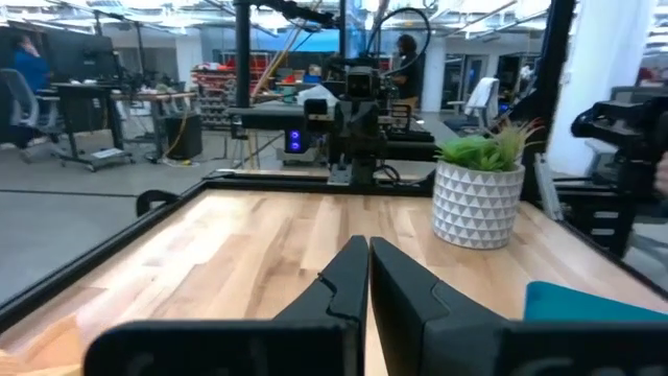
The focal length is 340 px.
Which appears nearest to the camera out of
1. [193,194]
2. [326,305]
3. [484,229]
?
[326,305]

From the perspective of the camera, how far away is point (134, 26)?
428.3 cm

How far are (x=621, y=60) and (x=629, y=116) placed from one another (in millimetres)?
2367

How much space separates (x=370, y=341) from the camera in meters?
0.336

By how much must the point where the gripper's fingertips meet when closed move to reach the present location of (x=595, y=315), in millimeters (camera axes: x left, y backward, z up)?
(-228, -198, -96)

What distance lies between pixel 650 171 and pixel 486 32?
164.77 inches

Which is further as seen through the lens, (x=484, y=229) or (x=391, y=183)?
(x=391, y=183)

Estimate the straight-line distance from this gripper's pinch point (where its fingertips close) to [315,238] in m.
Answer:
0.436

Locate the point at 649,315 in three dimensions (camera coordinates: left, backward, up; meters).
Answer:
(-0.285, -0.305, -0.114)

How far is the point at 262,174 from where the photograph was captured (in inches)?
31.33

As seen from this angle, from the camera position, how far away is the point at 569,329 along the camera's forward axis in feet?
0.114

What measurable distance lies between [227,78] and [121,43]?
1.553 metres

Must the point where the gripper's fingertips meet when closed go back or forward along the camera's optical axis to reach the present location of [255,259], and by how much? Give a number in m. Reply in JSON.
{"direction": "forward", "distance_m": 0.365}

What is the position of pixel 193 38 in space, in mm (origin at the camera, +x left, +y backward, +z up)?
(1872, -4381, 1998)

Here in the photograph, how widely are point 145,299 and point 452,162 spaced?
0.459 meters

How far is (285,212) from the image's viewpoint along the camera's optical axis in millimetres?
635

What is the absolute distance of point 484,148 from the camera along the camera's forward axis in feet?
1.692

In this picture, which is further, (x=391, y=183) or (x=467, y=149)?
(x=391, y=183)

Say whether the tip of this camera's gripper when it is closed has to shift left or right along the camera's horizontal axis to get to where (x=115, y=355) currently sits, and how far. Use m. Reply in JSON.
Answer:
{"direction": "left", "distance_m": 0.034}

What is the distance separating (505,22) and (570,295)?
465.5 cm

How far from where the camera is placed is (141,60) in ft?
14.433

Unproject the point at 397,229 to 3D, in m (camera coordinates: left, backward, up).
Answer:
(-0.102, -0.574, -0.064)

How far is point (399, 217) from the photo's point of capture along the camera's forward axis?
2.045 feet

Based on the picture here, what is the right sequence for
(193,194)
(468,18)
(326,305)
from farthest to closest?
(468,18), (193,194), (326,305)

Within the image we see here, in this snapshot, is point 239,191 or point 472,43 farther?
point 472,43

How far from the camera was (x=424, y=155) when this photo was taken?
94.2cm

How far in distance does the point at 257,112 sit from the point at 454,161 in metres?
0.700
